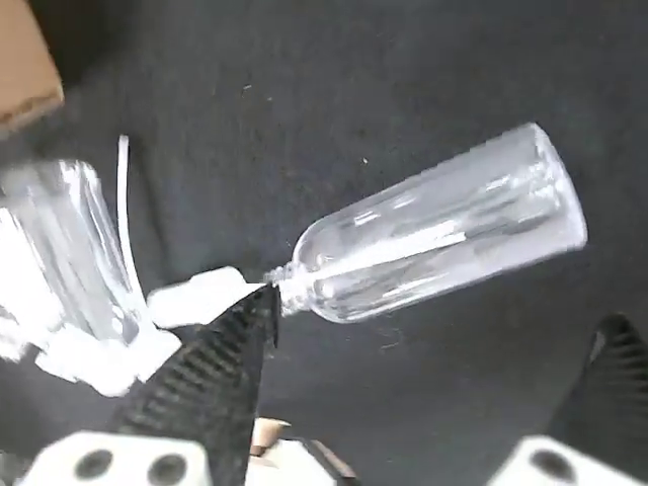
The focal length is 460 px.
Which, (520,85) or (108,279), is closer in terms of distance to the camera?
(520,85)

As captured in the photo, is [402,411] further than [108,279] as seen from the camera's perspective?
Yes

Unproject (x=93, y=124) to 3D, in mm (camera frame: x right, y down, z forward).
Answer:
(-84, -43, 173)

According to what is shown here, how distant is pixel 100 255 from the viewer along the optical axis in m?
0.202

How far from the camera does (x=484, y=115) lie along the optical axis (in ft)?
0.517

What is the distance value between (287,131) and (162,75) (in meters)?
0.047

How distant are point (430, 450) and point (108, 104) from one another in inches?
9.38

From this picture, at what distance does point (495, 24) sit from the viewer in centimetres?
14.2

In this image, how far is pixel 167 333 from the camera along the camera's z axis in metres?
0.224

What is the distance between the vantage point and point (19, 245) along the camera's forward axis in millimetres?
203

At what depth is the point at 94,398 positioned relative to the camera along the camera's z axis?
0.266 metres

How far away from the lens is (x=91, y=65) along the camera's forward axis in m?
0.162

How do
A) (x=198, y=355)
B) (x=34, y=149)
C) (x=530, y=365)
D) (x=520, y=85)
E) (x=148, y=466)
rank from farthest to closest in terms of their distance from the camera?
1. (x=530, y=365)
2. (x=34, y=149)
3. (x=520, y=85)
4. (x=198, y=355)
5. (x=148, y=466)

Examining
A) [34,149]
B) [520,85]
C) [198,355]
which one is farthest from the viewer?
[34,149]

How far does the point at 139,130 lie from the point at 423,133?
4.13 inches

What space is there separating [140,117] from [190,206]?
3.8 cm

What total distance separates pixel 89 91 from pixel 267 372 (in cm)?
15.3

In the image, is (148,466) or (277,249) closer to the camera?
(148,466)

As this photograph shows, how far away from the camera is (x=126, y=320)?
22.1cm

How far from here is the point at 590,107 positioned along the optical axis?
6.01 inches

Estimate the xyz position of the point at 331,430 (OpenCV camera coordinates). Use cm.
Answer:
(0.7, 10.9, 26.1)

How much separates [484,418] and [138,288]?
0.187 m

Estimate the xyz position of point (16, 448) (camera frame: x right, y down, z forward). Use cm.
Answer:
(-20.3, 14.1, 30.7)
